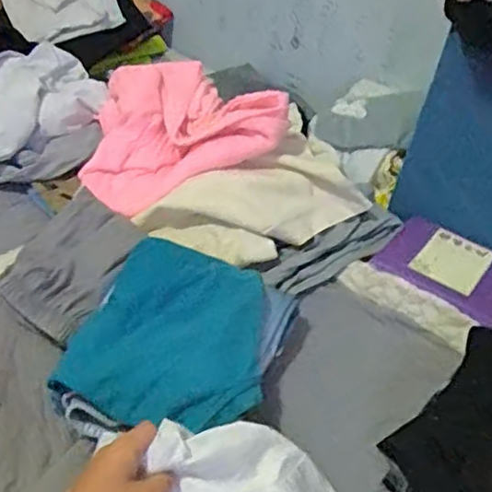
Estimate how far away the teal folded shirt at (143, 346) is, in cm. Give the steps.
Endpoints: (49, 376), (263, 375)
Physical size ≈ 21.0 cm
Size in the image = √((263 - 49)² + (376 - 375)²) = 214 px
Focal length ≈ 640 px
Distance = focal length × physical size / size in the image = 640 × 21.0 / 214 = 62.8 cm
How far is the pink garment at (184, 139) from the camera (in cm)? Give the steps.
Endpoints: (84, 186), (285, 92)
Physical size ≈ 31.5 cm
Size in the image = √((285 - 84)² + (186 - 92)²) = 222 px
Distance = focal length × physical size / size in the image = 640 × 31.5 / 222 = 90.8 cm
